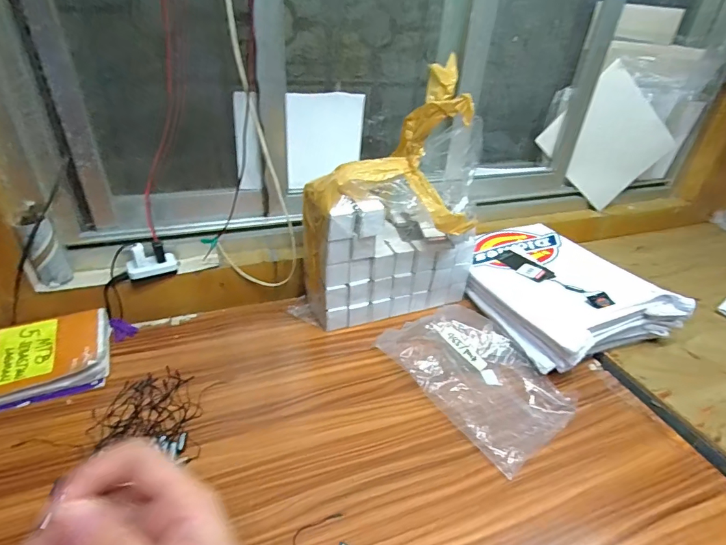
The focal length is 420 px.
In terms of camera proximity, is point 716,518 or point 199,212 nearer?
point 716,518

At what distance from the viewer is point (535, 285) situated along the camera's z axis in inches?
29.09

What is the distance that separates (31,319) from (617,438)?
0.89 metres

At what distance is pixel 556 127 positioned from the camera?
0.96 meters

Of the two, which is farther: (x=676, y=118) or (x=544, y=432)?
(x=676, y=118)

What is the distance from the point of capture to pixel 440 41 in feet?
2.54

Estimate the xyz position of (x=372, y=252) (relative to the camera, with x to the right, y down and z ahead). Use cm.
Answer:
(1.5, -3.0, 66.4)

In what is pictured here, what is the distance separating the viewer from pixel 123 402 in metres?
0.57

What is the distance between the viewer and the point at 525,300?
0.71 meters

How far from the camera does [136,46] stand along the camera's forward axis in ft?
2.36

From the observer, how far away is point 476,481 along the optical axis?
1.626 ft

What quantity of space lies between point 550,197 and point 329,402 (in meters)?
0.76

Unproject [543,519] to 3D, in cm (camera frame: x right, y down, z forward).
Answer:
(20.2, 27.7, 45.8)

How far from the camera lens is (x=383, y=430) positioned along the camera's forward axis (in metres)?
0.55

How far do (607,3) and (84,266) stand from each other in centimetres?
106.7

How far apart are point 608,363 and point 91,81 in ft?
2.99

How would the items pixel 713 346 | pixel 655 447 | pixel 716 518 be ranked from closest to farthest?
1. pixel 716 518
2. pixel 655 447
3. pixel 713 346

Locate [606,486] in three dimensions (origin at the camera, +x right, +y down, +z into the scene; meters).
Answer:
(0.293, 0.259, 0.494)

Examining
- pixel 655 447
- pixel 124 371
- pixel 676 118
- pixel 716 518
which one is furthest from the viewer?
pixel 676 118

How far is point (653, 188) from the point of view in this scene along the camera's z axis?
1.17 m

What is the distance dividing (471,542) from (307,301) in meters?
0.46

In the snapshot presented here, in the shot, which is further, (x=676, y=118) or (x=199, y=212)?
(x=676, y=118)

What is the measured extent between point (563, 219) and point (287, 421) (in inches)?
33.58
